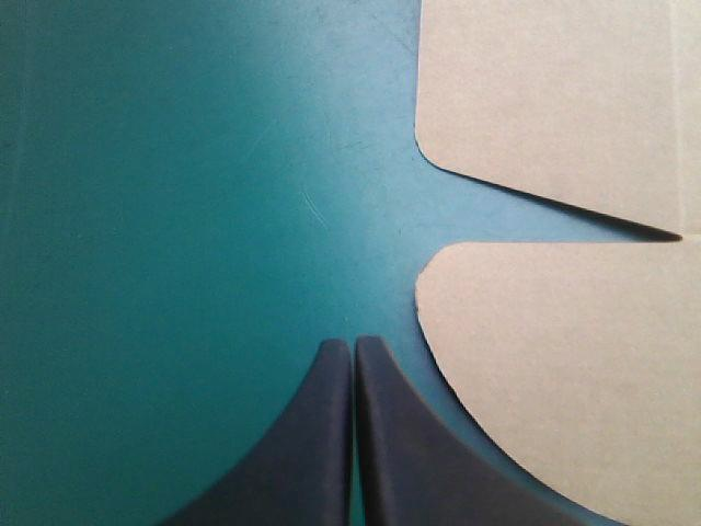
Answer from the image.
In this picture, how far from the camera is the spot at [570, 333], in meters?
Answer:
0.189 m
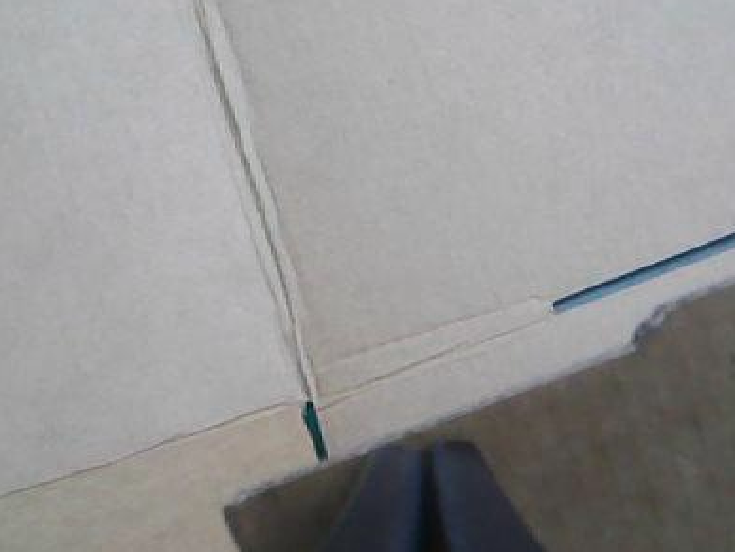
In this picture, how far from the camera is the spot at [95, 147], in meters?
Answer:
0.238 m
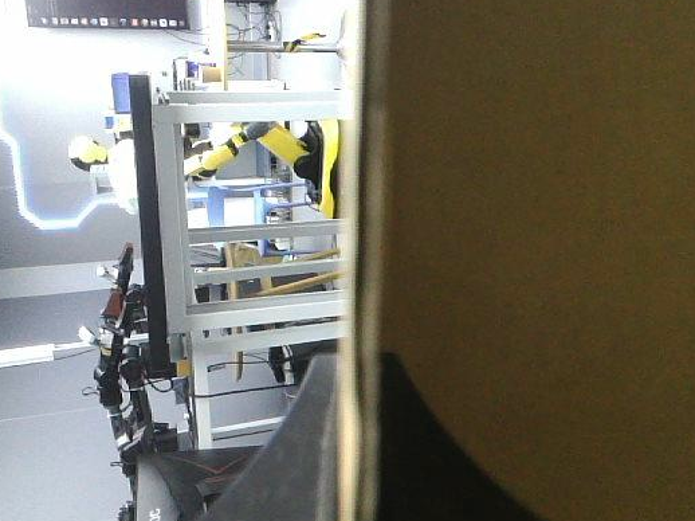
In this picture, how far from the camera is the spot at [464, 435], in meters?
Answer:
0.160 m
